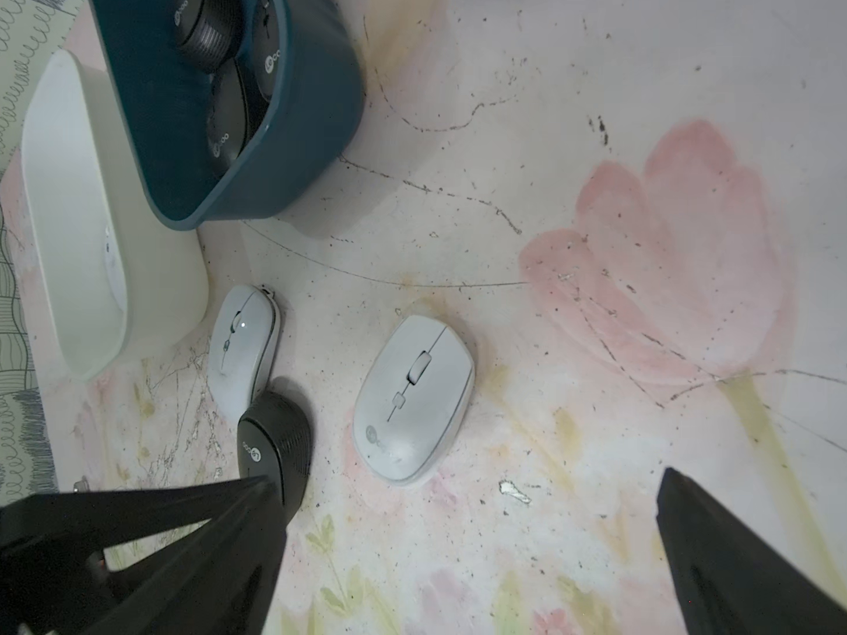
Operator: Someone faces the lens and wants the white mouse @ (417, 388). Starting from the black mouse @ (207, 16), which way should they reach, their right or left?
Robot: left
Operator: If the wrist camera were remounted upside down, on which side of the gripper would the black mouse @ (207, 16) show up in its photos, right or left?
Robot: right
